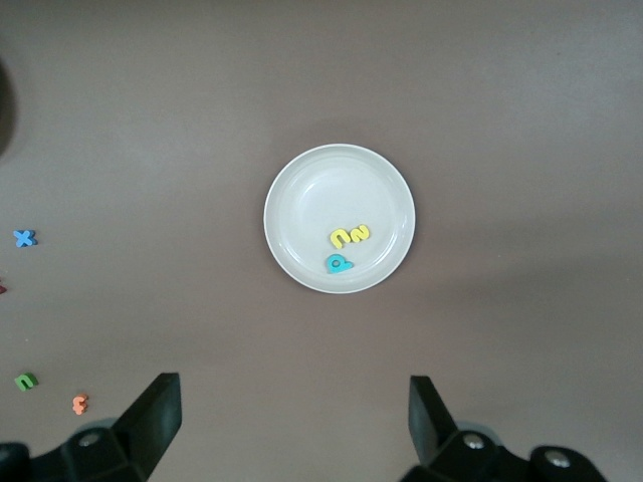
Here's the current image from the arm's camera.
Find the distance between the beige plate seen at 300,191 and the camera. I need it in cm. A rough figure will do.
53

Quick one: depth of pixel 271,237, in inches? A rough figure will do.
21

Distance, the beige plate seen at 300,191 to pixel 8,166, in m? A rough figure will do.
0.42

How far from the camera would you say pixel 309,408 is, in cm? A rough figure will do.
59

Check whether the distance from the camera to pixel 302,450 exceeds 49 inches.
no

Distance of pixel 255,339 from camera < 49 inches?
yes

